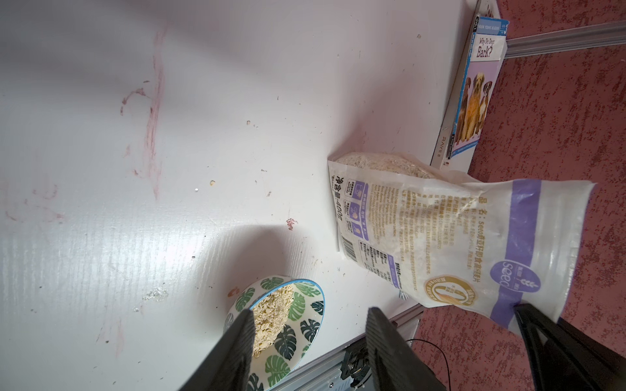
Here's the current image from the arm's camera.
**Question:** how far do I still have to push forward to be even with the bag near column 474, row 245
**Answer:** ~8.1 centimeters

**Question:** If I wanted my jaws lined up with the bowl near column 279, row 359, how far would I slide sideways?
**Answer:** left by 3.6 centimeters

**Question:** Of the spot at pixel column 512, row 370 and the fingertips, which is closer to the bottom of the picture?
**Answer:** the spot at pixel column 512, row 370

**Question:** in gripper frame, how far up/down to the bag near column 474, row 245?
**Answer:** down by 2.8 centimeters

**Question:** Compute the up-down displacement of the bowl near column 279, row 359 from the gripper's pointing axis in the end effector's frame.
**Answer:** down by 18.4 centimeters

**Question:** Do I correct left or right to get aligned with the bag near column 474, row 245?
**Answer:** right

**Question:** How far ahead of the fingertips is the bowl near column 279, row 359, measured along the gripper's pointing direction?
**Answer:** ~8.2 centimeters

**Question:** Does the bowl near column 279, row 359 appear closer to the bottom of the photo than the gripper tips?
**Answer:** yes

